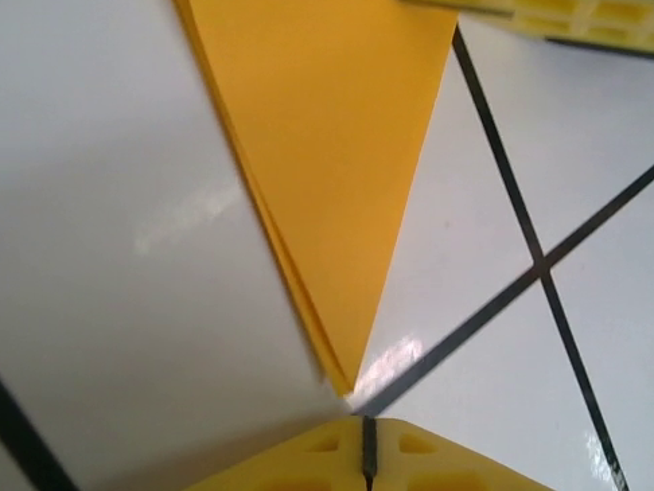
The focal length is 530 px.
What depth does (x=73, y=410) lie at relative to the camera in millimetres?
75

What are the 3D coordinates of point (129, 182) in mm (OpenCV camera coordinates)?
(-29, -9, 79)

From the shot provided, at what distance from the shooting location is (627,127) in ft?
0.453

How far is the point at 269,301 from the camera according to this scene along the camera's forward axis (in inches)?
3.51

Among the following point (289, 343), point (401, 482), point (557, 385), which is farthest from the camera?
point (557, 385)

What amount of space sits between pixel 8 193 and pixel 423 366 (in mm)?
75

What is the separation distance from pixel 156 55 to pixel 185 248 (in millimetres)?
29

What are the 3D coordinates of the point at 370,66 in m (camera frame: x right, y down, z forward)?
(0.008, -0.033, 0.099)

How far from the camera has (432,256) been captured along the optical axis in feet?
0.347

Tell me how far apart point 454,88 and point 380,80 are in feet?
0.062

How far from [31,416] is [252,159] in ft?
0.158

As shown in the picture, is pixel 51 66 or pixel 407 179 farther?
pixel 407 179

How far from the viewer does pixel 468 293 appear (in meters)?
0.110

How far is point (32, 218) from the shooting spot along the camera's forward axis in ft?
0.242

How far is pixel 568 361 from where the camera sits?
125 millimetres

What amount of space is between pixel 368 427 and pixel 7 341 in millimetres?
53

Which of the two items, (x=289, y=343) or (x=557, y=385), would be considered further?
(x=557, y=385)

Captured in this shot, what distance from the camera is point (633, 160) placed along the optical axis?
13.9 cm

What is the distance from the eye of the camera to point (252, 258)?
0.088 meters

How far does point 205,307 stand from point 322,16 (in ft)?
0.177

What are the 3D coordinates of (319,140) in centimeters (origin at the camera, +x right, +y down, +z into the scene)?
(-0.1, -1.8, 9.4)

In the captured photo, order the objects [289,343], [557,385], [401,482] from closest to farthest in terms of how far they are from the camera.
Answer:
[401,482]
[289,343]
[557,385]

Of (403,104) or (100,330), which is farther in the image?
(403,104)
